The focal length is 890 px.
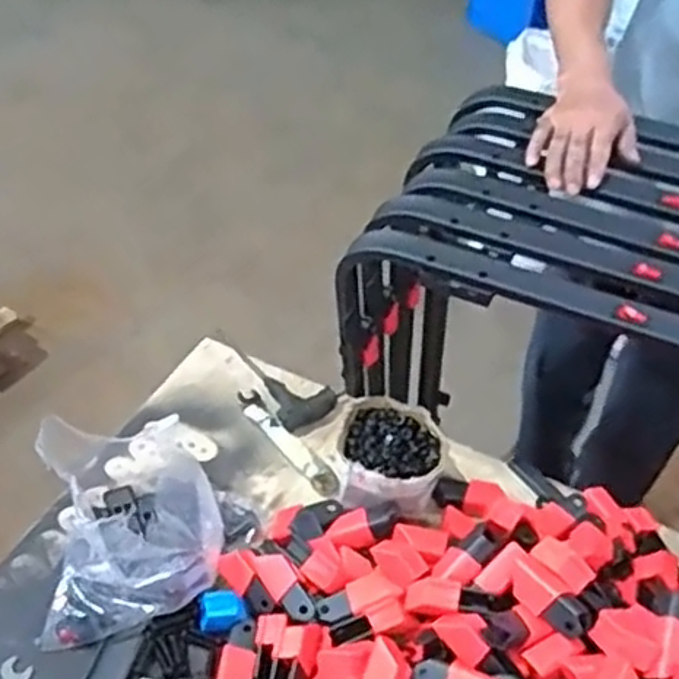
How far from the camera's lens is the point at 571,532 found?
0.900 m

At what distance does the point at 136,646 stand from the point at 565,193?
64.0 centimetres

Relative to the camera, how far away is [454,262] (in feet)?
2.848

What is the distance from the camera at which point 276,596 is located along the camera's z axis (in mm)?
832

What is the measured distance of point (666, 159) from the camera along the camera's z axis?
1.019 m

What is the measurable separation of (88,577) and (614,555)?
517 mm

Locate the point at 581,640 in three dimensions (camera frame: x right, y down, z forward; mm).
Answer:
(213, 268, 772)

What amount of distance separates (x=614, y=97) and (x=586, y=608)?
1.876 feet

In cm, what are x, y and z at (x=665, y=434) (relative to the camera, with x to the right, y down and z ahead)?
(57.4, 17.6, 160.2)

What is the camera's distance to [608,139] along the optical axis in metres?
1.000

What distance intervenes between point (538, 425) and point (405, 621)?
42.30 inches

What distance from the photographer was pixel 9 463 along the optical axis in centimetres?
195.7

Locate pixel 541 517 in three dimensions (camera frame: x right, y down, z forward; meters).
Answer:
(0.207, 0.187, 0.916)

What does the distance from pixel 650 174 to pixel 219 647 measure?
2.206ft

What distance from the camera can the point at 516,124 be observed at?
1.086 meters

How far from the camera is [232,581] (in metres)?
0.862

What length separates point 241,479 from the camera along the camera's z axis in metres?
0.997
